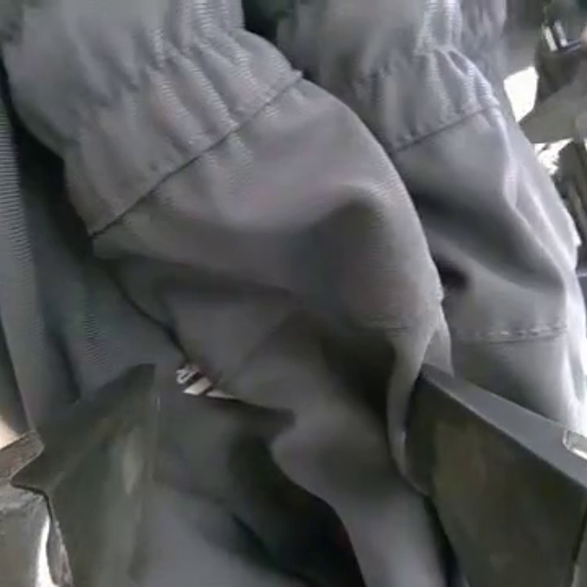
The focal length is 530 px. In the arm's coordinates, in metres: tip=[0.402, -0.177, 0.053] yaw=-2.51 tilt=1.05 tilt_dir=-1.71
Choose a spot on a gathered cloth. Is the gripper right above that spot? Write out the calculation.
Gathered cloth: pixel (261, 279)
Where the gripper would land: (281, 390)
Offset right in the picture ≈ -0.011 m
Offset up in the picture ≈ 0.020 m
Picture right, in the arm's axes = (cos(yaw), sin(yaw)) = (cos(-2.51), sin(-2.51)) = (-0.807, -0.590)
Picture up, in the arm's axes = (-sin(yaw), cos(yaw)) = (0.590, -0.807)
Move = offset right × picture right + offset up × picture up = -0.011 × (-0.807, -0.590) + 0.020 × (0.590, -0.807) = (0.021, -0.010) m
Target = tip + move = (0.402, -0.177) + (0.021, -0.010) = (0.423, -0.187) m
Length of the move = √(0.021² + (-0.010)²) = 0.023 m
Lined up (within 0.02 m)? 0.023 ≥ 0.02, so no
